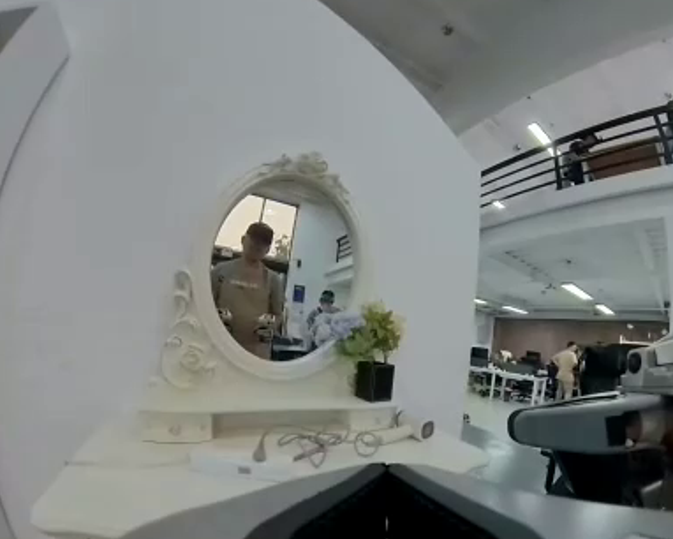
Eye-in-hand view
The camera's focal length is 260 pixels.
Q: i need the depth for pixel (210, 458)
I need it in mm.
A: 459 millimeters
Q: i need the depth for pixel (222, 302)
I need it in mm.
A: 758 millimeters
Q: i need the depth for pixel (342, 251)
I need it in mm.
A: 955 millimeters
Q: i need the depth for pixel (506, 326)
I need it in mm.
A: 5227 millimeters
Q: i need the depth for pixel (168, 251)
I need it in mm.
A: 707 millimeters
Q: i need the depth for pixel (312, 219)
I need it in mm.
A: 929 millimeters
